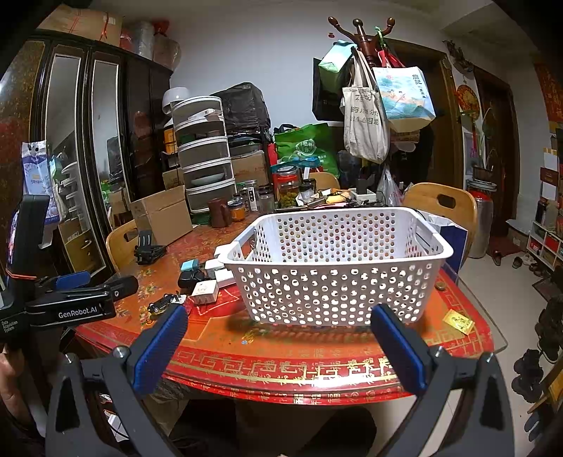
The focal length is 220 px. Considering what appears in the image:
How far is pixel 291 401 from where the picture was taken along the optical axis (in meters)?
0.21

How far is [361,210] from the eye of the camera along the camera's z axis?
15.92 inches

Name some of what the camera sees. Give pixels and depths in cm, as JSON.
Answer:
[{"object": "white basket", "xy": [334, 281], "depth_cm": 24.6}]

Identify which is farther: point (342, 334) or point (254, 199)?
point (254, 199)

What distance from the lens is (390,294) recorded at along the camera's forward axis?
0.789 ft

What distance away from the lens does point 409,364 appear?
0.07 meters

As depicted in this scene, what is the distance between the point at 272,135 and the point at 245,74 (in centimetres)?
61.3

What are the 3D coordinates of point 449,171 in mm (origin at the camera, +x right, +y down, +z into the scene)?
(1748, -723, 1617)

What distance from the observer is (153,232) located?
2.302 feet

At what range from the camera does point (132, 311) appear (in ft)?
1.30

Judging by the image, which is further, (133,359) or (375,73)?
(375,73)

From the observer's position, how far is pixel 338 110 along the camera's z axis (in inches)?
42.11

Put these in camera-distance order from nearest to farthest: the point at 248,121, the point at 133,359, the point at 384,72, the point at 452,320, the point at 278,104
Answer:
the point at 133,359
the point at 452,320
the point at 384,72
the point at 248,121
the point at 278,104

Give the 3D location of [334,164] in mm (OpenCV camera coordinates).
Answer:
(372, -517, 1358)

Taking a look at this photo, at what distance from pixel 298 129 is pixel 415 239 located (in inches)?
48.63

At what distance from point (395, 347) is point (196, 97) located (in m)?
1.04

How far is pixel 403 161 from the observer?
1.07 m

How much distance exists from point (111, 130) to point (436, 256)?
5.643 feet
